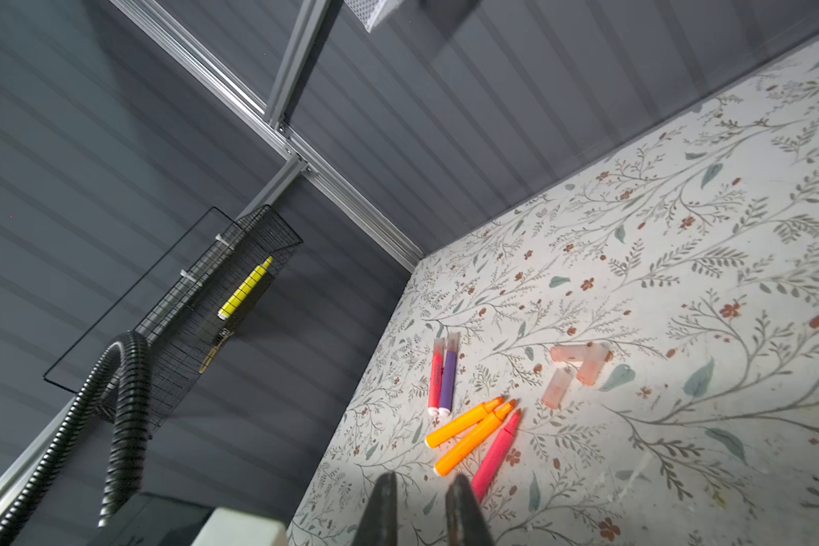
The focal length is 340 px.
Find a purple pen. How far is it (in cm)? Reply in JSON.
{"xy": [454, 335], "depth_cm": 54.1}
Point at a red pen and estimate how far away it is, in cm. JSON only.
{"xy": [505, 437], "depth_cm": 34.7}
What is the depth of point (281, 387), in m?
0.699
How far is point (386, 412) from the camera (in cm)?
58.0
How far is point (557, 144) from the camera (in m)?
0.583
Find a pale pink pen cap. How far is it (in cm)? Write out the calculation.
Pixel: (560, 381)
Edge pixels: (548, 407), (567, 366)
Size in pixels = √((567 - 548)² + (407 - 366)²) = 45 px
Real size ≈ 4.2 cm
Distance = focal length × real size / size in pixels = 340 × 4.2 / 45 = 31.7 cm
